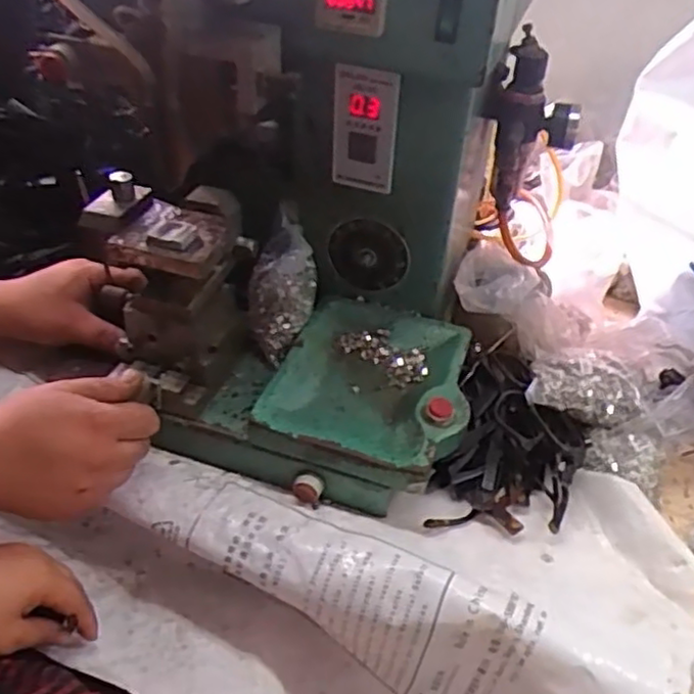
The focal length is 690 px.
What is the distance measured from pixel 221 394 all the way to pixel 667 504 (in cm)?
39.0

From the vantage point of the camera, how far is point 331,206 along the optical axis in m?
0.591

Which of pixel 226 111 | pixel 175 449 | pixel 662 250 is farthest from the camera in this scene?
pixel 662 250

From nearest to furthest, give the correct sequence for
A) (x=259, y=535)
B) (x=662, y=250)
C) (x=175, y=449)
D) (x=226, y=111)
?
(x=226, y=111) < (x=259, y=535) < (x=175, y=449) < (x=662, y=250)

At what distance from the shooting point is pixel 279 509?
1.783ft

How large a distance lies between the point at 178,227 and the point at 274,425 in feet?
0.551

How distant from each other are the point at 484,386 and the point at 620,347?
14.6cm

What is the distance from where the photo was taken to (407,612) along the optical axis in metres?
0.490

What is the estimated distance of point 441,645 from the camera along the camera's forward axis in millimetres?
495

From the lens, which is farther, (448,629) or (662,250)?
(662,250)

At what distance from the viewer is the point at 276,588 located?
1.691 feet

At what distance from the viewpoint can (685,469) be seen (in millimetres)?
619

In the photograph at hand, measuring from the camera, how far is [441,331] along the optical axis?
0.633 m

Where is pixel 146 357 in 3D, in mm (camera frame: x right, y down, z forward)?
(-165, 8, 567)

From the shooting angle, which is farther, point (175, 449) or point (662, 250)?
point (662, 250)

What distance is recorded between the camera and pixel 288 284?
585mm

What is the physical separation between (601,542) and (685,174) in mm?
412

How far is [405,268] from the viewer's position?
2.035ft

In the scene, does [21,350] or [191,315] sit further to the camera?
[21,350]

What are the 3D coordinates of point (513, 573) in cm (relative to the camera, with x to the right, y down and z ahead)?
(12.5, 17.0, 51.6)

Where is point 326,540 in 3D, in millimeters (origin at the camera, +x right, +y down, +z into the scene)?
(-15, 146, 521)

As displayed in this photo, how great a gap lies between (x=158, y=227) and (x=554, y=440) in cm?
35.6

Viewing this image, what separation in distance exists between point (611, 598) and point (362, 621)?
18.3 centimetres
